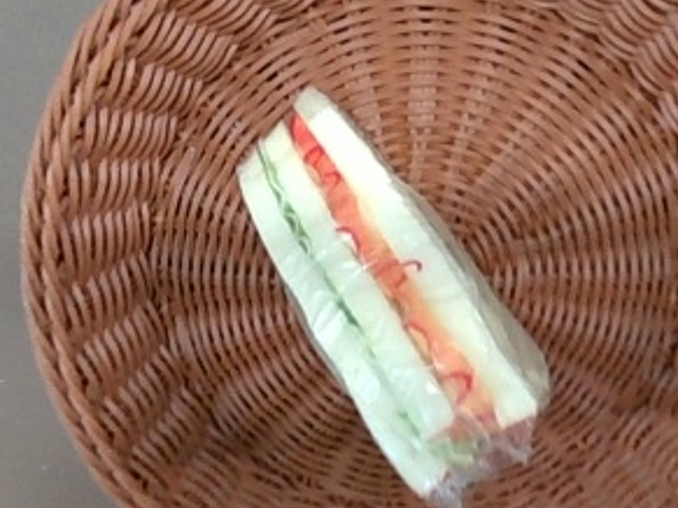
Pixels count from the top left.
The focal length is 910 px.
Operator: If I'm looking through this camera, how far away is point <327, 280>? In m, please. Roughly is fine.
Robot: around 0.30 m
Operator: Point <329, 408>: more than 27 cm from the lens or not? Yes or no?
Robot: yes
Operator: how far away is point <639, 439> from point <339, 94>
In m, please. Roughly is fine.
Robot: around 0.19 m
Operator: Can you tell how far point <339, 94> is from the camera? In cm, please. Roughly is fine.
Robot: around 35 cm
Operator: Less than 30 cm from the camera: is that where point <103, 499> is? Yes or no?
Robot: no
